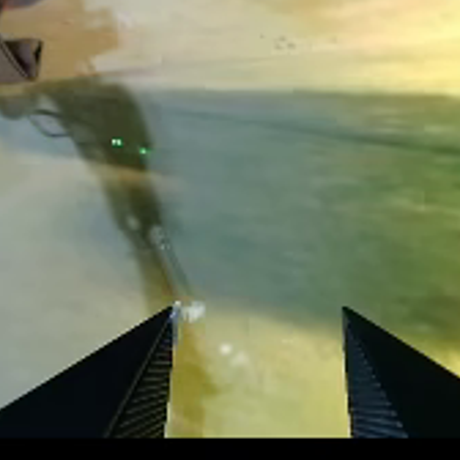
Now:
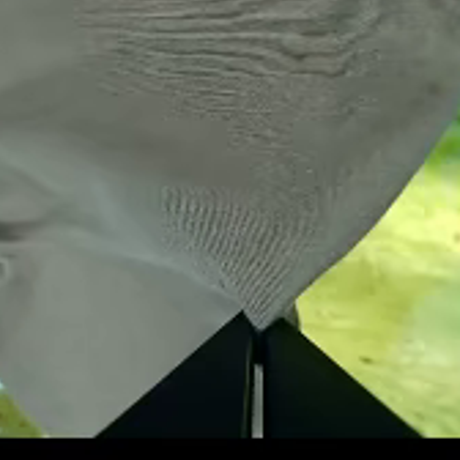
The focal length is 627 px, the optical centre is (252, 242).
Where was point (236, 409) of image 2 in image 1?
on the gripper
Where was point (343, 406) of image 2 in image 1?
on the gripper
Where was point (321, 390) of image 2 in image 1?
on the gripper
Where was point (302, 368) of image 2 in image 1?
on the gripper
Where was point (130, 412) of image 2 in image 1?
on the gripper
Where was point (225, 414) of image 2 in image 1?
on the gripper
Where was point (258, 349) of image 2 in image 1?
on the gripper
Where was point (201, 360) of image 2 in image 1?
on the gripper
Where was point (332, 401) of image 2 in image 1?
on the gripper
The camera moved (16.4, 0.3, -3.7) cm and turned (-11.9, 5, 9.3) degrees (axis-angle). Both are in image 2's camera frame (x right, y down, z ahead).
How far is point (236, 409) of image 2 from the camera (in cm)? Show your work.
Match in image 1: it moves with the camera, so can't triangulate
Depth by eye ≈ 13.5 cm
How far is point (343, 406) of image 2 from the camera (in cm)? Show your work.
Match in image 1: it moves with the camera, so can't triangulate
Depth by eye ≈ 13.1 cm
